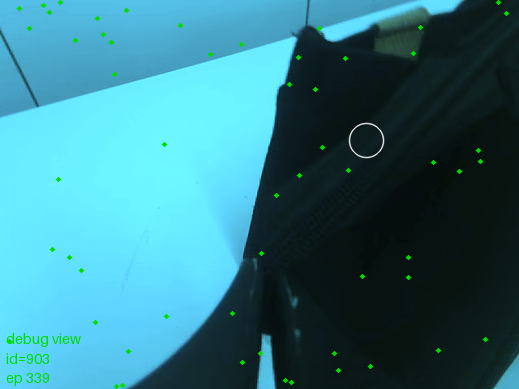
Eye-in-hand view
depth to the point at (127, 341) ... 10.6 in
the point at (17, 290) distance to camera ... 11.6 in
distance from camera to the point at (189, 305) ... 11.3 in
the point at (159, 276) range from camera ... 11.9 in
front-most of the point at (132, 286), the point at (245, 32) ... the point at (132, 286)
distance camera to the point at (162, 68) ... 23.7 in
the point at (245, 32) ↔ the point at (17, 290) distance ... 18.9 in
